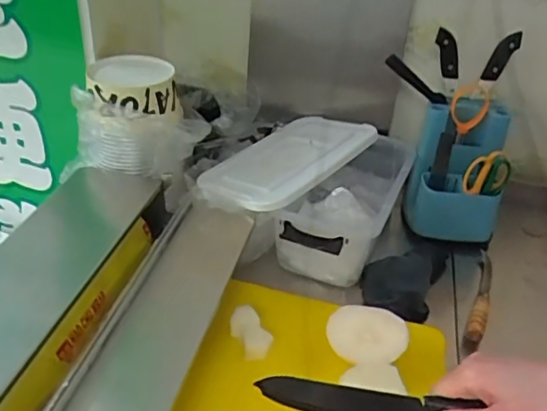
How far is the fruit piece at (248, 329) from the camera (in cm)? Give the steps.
Opposite edges: (234, 309), (265, 356)
True span ~ 7.1 cm
Span in the image = sqrt((265 - 234)**2 + (356 - 309)**2) = 56 px
Focal length ~ 550 px
Distance from the camera = focal length * true span / span in the image = 550 * 7.1 / 56 = 69.7 cm
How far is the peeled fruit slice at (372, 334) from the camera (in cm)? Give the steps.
Opposite edges: (325, 334), (409, 334)
True span ~ 10.2 cm
Span in the image = 409 - 325 = 84 px
Distance from the camera = focal length * true span / span in the image = 550 * 10.2 / 84 = 66.8 cm
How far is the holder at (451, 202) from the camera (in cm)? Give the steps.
Opposite edges: (472, 99), (444, 240)
True span ~ 21.9 cm
Span in the image = sqrt((472 - 444)**2 + (240 - 99)**2) = 144 px
Distance from the camera = focal length * true span / span in the image = 550 * 21.9 / 144 = 83.6 cm
